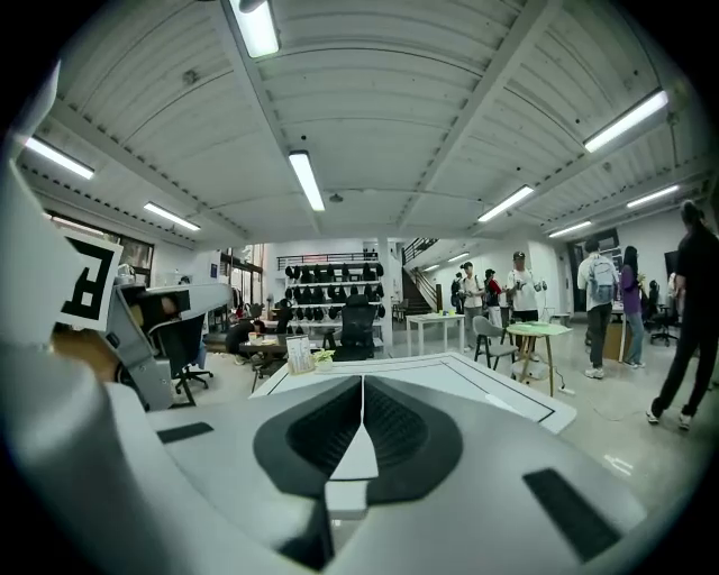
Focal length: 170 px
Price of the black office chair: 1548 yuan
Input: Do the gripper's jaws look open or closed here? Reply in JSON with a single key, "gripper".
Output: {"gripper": "closed"}
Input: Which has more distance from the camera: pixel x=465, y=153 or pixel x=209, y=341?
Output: Pixel x=209, y=341 is further.
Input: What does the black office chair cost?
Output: 1548 yuan
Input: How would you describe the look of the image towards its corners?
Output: The corners fade to black, as they would with a round fisheye lens.
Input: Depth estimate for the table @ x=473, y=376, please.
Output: Looks like 0.48 m.
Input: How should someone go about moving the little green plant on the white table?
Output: Hold it gently by its base and keep it upright so the leaves aren't crushed.
